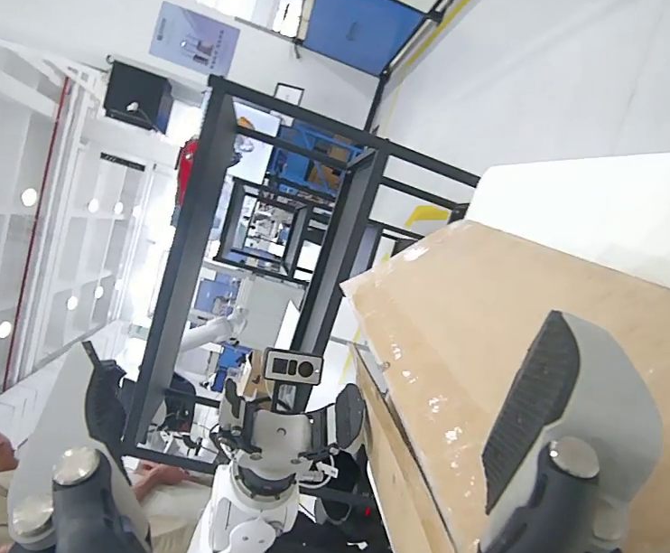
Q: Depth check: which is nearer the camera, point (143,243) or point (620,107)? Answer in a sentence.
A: Point (620,107) is closest.
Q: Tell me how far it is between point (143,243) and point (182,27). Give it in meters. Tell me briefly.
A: Just about 3.03 metres.
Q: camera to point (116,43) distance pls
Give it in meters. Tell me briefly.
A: About 3.37 metres from the camera.
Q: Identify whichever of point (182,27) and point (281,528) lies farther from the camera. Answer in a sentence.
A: Point (182,27) is farther.
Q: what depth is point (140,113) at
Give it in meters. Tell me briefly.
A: 3.41 metres from the camera.
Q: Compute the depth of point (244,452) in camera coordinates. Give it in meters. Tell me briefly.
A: Roughly 0.39 metres.
